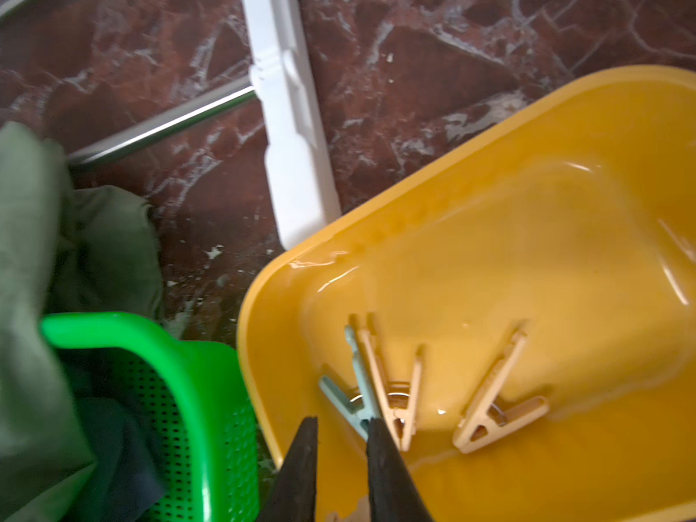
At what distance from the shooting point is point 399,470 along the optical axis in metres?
0.070

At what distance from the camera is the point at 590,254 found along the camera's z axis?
174 millimetres

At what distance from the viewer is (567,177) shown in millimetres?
176

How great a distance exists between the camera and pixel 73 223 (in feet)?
0.775

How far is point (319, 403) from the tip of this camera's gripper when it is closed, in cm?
11.3

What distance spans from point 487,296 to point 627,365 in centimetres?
7.9

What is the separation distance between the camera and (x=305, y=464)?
71 mm

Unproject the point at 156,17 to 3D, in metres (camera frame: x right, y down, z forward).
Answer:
(-0.173, -0.205, 0.262)

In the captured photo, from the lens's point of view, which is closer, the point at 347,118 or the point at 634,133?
the point at 634,133

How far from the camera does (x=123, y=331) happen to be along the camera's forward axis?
143 millimetres

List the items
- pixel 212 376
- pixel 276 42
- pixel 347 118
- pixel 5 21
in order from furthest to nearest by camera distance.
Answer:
pixel 5 21
pixel 347 118
pixel 276 42
pixel 212 376

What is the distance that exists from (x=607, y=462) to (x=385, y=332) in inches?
4.83

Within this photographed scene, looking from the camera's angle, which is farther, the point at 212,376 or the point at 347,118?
the point at 347,118

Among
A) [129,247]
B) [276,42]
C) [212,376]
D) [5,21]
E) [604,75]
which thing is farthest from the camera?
[5,21]

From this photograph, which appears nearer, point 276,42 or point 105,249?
point 276,42

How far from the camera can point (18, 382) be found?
0.150 m

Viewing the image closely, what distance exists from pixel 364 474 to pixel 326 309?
0.338 feet

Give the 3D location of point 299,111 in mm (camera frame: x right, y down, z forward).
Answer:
(-31, -88, 185)

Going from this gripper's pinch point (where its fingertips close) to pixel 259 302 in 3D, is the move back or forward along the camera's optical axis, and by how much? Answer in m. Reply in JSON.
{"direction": "forward", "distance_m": 0.069}

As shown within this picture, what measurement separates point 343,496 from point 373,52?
0.272m

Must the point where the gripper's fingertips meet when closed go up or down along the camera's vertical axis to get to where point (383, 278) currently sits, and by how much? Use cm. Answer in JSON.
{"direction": "up", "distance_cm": 4.0}

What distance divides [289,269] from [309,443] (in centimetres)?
9.8

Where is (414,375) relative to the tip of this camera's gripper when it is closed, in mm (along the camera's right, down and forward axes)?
(45, 18, 98)

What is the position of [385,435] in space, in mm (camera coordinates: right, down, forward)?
(10, 46, 83)

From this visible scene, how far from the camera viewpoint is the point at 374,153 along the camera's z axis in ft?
0.695

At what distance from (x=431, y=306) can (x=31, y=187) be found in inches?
11.02

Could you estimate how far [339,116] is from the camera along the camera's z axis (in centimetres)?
21.8
